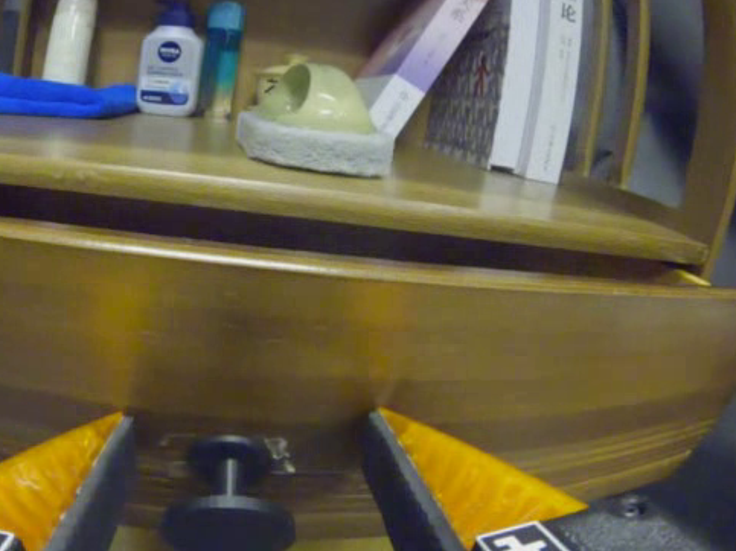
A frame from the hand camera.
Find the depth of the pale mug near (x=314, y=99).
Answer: 21.4 centimetres
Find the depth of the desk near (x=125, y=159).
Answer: 17.9 centimetres
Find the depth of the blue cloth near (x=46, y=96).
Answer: 30.3 centimetres
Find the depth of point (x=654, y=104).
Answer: 77.9 centimetres
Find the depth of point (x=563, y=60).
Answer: 35.8 centimetres
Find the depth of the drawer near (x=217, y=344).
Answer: 13.1 centimetres
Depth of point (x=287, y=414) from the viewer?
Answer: 14.7 centimetres
